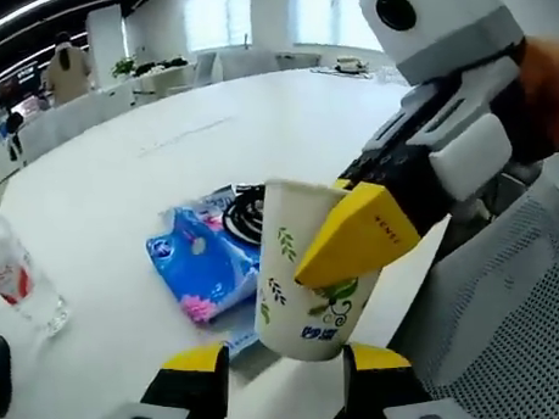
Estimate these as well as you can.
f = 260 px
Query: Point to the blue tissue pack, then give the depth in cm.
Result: (201, 263), 23 centimetres
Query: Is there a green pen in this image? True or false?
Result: false
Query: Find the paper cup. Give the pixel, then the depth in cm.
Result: (288, 291), 11 centimetres
